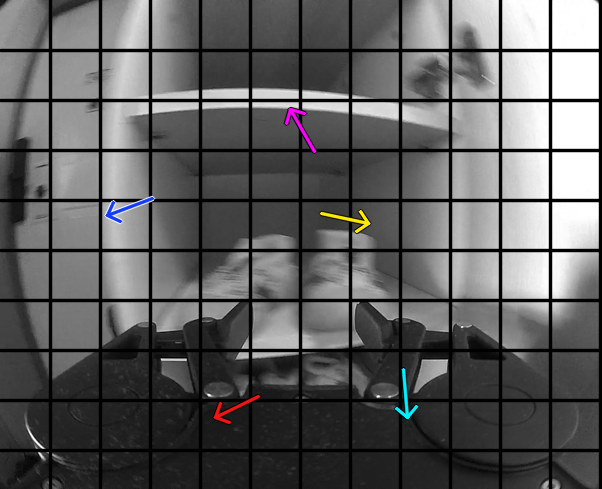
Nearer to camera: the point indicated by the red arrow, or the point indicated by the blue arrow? the point indicated by the red arrow
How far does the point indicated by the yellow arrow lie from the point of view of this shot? 14.6 inches
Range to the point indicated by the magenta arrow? 6.4 inches
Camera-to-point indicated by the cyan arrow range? 1.9 inches
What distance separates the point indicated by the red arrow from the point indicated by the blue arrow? 5.8 inches
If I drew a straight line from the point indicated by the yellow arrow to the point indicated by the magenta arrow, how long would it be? 9.2 inches
